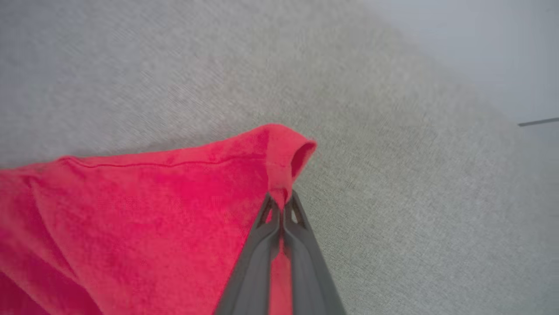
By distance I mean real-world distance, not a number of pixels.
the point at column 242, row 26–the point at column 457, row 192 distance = 21.6 centimetres
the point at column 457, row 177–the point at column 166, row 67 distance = 24.2 centimetres
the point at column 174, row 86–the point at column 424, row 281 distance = 24.4 centimetres
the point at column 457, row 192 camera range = 17.4 centimetres
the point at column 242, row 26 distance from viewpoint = 15.9 centimetres
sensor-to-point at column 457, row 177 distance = 17.4 centimetres
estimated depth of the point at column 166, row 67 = 15.2 centimetres
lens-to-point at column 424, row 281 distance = 17.0 centimetres
